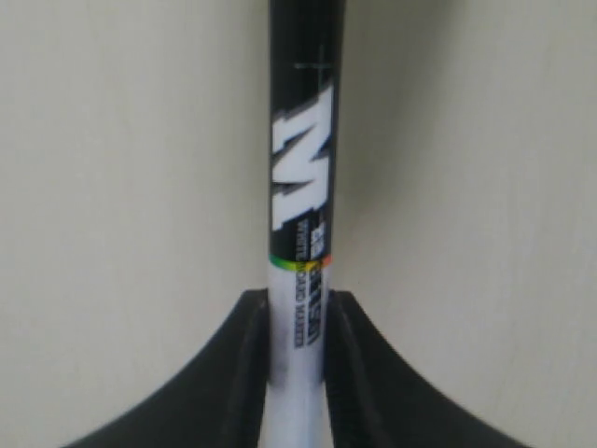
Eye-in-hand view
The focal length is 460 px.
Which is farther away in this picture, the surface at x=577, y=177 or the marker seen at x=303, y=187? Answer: the surface at x=577, y=177
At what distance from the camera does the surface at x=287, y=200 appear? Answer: Its depth is about 3.6 inches.
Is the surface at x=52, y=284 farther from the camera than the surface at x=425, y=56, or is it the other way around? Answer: The surface at x=52, y=284 is the farther one.
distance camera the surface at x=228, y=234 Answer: I'd estimate 6.0 inches.
